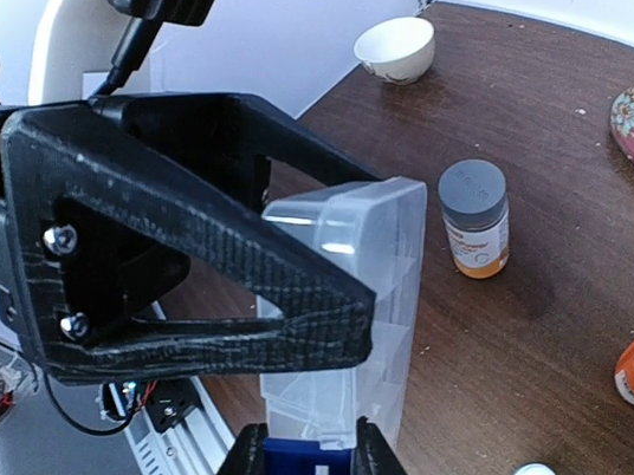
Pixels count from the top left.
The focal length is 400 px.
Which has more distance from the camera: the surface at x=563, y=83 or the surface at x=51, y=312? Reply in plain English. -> The surface at x=563, y=83 is the more distant one.
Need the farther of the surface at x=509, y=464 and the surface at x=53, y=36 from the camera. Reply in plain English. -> The surface at x=509, y=464 is deeper.
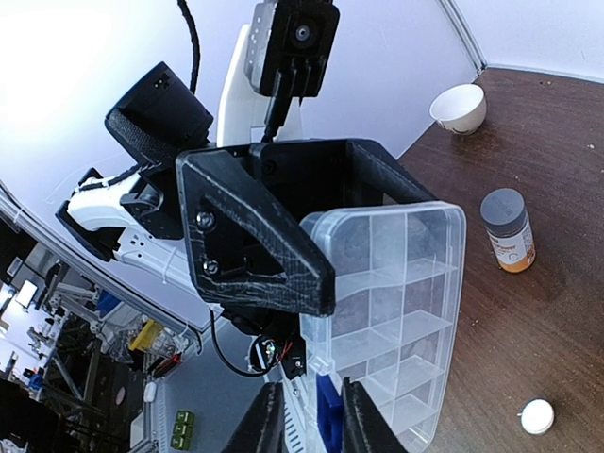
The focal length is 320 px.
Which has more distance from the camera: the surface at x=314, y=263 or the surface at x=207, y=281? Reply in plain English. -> The surface at x=207, y=281 is the more distant one.
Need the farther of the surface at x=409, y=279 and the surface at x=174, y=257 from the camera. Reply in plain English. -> The surface at x=174, y=257 is deeper.
